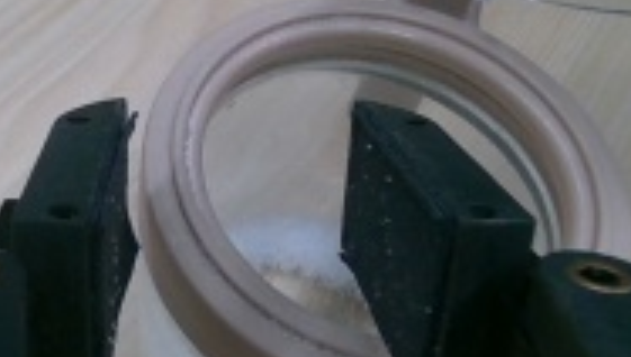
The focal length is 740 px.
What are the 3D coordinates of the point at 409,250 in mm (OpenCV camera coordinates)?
(10, 8, 88)

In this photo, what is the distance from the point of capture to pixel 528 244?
0.264ft

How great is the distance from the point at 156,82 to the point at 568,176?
0.157m

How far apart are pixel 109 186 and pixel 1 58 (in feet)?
0.574

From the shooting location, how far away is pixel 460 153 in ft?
0.318

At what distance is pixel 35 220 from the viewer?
7.4 cm

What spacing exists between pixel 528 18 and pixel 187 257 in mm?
226

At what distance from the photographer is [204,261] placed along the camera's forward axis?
0.109 meters

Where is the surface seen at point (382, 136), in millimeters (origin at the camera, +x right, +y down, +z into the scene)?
(9, -6, 101)

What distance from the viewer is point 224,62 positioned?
0.395 feet

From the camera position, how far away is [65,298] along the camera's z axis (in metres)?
0.076

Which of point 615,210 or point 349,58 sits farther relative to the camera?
point 349,58

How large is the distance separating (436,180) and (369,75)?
0.062m

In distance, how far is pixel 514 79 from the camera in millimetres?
131

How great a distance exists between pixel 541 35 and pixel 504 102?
175 mm

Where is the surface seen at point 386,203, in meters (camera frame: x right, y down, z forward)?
(0.009, 0.003, 0.096)

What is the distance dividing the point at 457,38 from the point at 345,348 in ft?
0.217

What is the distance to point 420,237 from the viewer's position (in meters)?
0.085

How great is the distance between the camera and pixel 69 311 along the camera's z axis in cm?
7.6

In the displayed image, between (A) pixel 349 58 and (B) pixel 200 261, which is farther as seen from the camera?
(A) pixel 349 58
